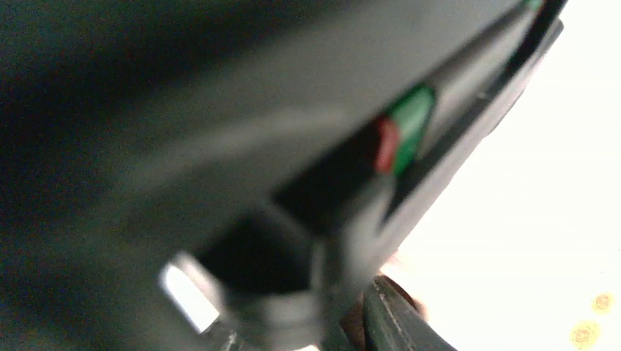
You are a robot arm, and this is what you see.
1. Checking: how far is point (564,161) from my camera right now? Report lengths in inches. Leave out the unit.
14.7
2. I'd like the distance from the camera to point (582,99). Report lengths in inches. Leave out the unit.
14.4
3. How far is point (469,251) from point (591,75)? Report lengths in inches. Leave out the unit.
9.7
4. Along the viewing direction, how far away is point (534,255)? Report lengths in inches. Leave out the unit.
15.1
